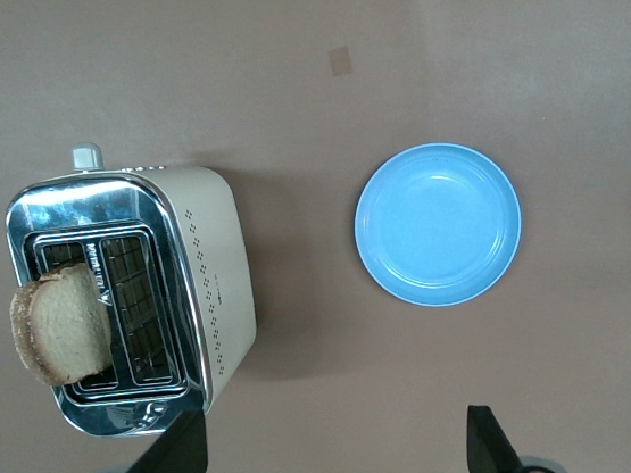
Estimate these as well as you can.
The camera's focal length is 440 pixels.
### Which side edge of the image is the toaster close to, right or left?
Left

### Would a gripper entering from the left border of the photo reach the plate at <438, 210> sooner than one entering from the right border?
No

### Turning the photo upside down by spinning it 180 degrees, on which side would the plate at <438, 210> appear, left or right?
Left

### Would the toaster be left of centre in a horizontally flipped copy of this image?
No

